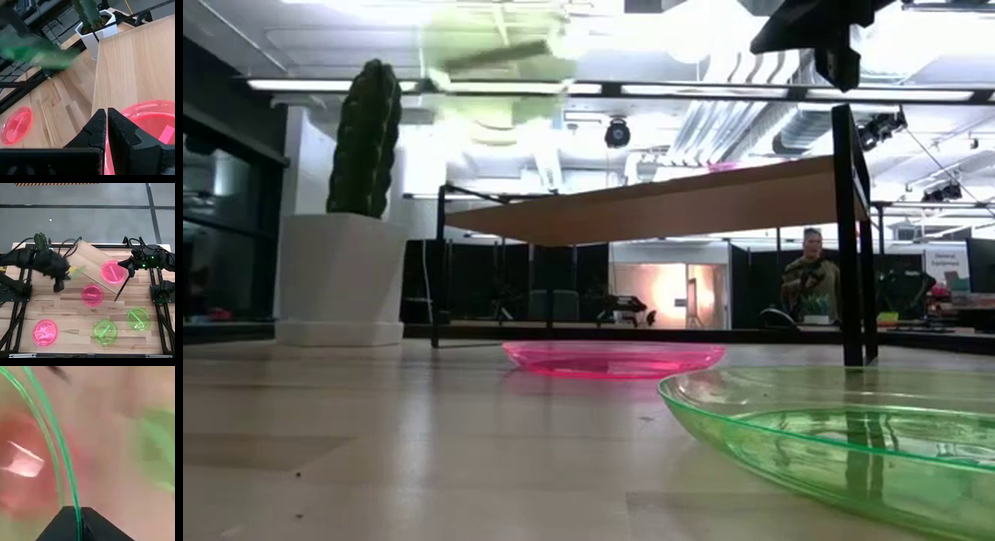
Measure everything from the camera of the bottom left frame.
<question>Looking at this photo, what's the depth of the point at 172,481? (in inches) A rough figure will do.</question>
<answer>19 in.</answer>
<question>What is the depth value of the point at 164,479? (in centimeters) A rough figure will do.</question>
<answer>48 cm.</answer>
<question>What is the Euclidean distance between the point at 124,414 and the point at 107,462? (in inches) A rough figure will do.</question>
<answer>4 in.</answer>
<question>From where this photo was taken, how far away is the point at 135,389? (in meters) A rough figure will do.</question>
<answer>0.52 m.</answer>
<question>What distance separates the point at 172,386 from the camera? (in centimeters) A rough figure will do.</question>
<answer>54 cm.</answer>
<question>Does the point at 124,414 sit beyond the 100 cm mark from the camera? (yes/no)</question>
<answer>No.</answer>
